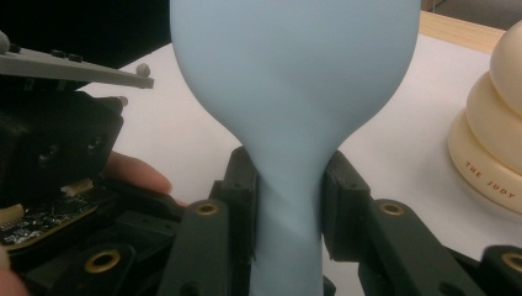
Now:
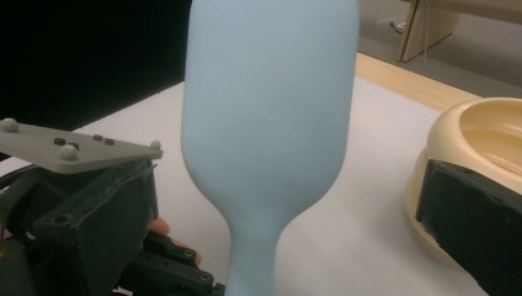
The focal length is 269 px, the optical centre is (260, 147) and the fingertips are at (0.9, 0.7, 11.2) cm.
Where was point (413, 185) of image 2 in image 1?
[463, 125]
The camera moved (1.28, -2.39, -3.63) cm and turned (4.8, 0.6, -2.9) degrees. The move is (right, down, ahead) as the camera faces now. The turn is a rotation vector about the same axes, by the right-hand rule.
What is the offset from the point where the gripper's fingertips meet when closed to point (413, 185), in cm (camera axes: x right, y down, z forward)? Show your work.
Same point in image 1: (463, 125)
Lens distortion: small
Corrected for the turn = (463, 125) rotated by (-4.8, -0.6, 2.9) degrees = (459, 158)
Disparity in x = 459 - 413 = 46 px
Pixels from centre = 459 - 260 = 199 px
Depth = (focal length * move right - pixels from centre * move ahead) / disparity = (269 * 1.28 - 199 * (-3.63)) / 46 = (344.32 - (-722.37)) / 46 = 1066.69 / 46 = 23.2 cm
Right of the camera = (x - centre x) * depth / focal length = (413 - 260) * 23.2 / 269 = 13.2 cm
Down from the camera = (y - centre y) * depth / focal length = (185 - 147) * 23.2 / 269 = 3.3 cm
From the fingertips = (right, down, depth) - fingertips = (13.2, 3.3, 23.2) - (0.9, 0.7, 11.2) = (12.3, 2.6, 12.0) cm
Between the fingers? no
